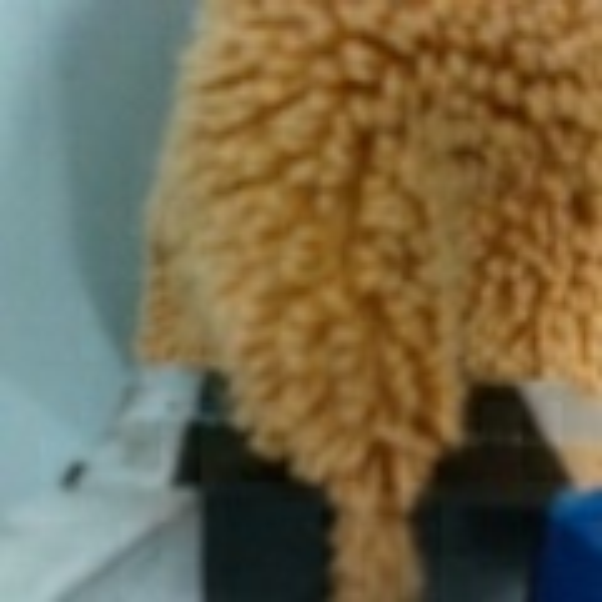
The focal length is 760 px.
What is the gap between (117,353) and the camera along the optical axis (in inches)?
3.87

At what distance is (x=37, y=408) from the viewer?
9.8 centimetres

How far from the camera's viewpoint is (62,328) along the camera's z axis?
0.094 m

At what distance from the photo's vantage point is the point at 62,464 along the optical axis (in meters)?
0.101

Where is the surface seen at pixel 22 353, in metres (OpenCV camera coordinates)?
(-0.037, 0.004, 0.094)

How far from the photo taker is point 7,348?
0.305ft

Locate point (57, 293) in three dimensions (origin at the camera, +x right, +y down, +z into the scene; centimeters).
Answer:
(-3.3, -0.4, 9.3)

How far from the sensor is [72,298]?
9.4 cm

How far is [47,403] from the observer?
9.8 centimetres

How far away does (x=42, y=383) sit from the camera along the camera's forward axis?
96 millimetres

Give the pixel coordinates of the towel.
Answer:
[363, 253]
